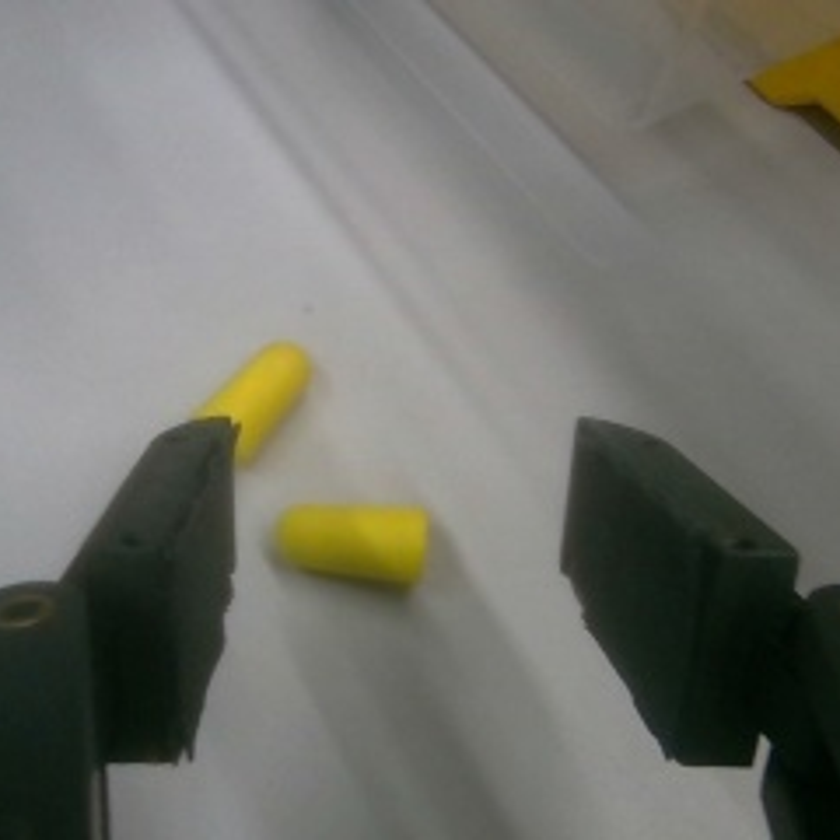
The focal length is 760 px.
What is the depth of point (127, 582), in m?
0.067
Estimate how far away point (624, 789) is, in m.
0.116
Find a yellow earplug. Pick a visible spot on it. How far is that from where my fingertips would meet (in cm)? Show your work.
Where the fingertips would meet: pixel (390, 478), depth ≈ 11.2 cm
Yellow earplug: pixel (257, 393), depth ≈ 13.0 cm
Forward = object depth - fingertip depth = 13.0 - 11.2 = 1.8 cm
Right of the fingertips ≈ -2.1 cm
Down from the fingertips ≈ -1.3 cm
Straight-line distance = √(forward² + right² + down²) = √(1.8² + (-2.1)² + (-1.3)²) = 3.1 cm
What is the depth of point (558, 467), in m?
0.140
